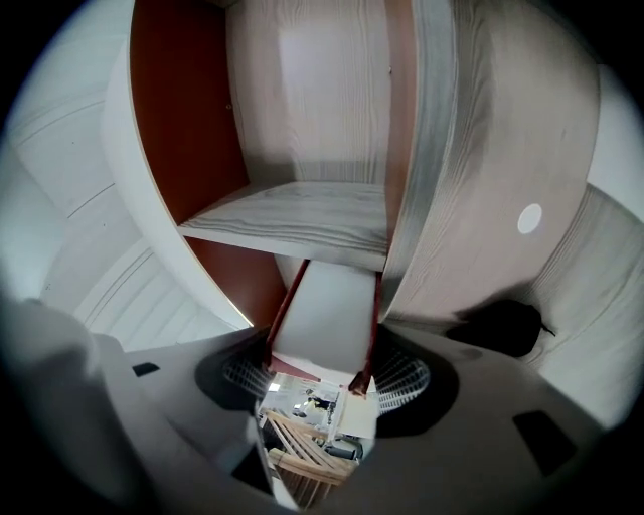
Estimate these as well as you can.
Measured from the camera, the spot at (328,235) is 0.094 m away.
Measured from the camera, the spot at (445,226) is 0.170 m away.
Measured from the camera, the spot at (237,270) is 0.233 m away.
Measured from the camera, the spot at (374,129) is 0.132 m away.
Measured from the camera, the spot at (192,247) is 0.152 m away.
Measured from the camera, the spot at (190,291) is 1.212 m away.
Seen from the camera, the spot at (348,171) lies at a depth of 0.171 m.
